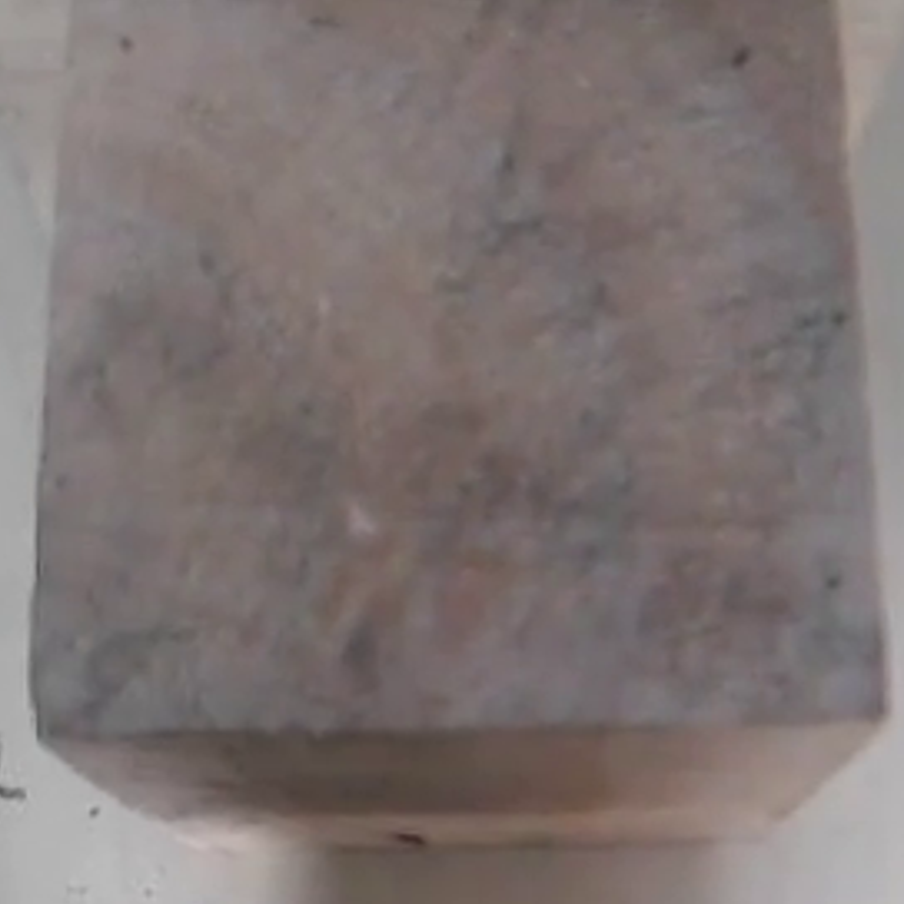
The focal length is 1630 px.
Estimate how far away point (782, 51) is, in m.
0.125
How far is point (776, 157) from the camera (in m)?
0.123
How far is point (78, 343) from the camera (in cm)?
12.2
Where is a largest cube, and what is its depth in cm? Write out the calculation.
Position in the image: (456, 500)
Opposite edges: (47, 426), (861, 394)
Size in the image = √((861 − 47)² + (426 − 394)²) = 815 px
Physical size ≈ 5.9 cm
Distance from the camera = focal length × physical size / size in the image = 1630 × 5.9 / 815 = 11.8 cm
